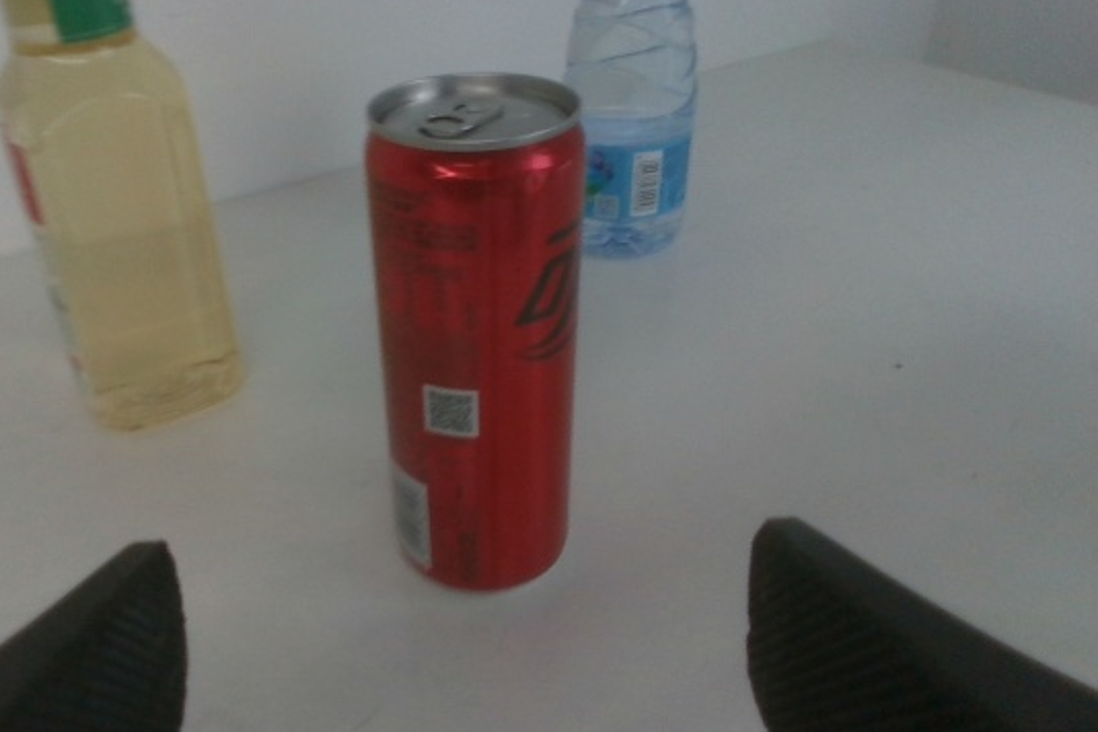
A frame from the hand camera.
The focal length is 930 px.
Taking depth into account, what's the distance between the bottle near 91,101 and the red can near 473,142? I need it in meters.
0.162
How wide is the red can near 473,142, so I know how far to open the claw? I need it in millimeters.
52
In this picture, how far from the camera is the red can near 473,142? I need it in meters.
0.211
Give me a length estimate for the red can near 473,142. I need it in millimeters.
154
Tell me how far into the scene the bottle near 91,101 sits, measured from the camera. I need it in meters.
0.309
